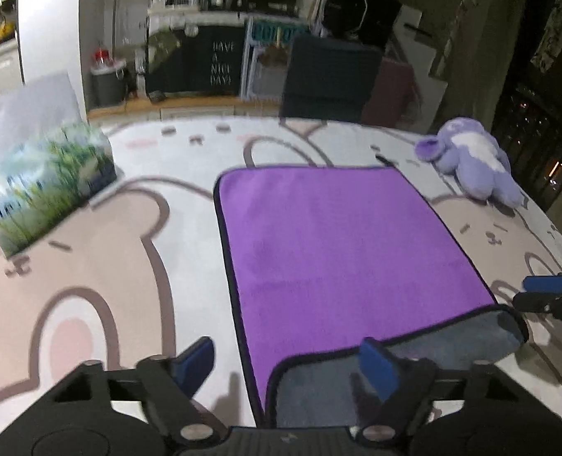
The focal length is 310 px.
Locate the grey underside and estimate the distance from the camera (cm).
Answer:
(454, 341), 23.5 cm

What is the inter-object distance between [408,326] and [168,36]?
2.007 m

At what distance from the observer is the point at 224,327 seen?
0.762 ft

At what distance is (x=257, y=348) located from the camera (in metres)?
0.218

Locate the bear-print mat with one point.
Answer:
(82,250)

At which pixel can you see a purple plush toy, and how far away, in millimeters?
(475, 164), 452 millimeters

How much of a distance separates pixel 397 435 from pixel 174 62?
2101mm

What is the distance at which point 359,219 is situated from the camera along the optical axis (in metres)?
0.352

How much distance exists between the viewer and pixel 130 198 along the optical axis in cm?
32.9

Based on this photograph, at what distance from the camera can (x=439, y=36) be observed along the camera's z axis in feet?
5.767

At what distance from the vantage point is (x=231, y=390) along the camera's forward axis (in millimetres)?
195

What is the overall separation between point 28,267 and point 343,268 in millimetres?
324

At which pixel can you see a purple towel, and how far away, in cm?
(330, 250), 30.7 cm

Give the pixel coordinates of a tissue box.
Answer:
(41, 184)

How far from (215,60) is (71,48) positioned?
3.063 feet

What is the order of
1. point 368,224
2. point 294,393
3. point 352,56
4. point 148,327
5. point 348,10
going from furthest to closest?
1. point 348,10
2. point 352,56
3. point 368,224
4. point 148,327
5. point 294,393

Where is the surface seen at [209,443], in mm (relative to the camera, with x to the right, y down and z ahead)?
(-16, 46, 53)

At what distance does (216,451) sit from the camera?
0.049 metres

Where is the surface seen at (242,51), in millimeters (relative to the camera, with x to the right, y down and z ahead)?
(-245, -1137, 1732)

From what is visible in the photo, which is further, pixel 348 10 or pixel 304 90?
pixel 348 10

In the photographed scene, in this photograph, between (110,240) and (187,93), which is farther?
(187,93)

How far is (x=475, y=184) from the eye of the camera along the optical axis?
17.21 inches
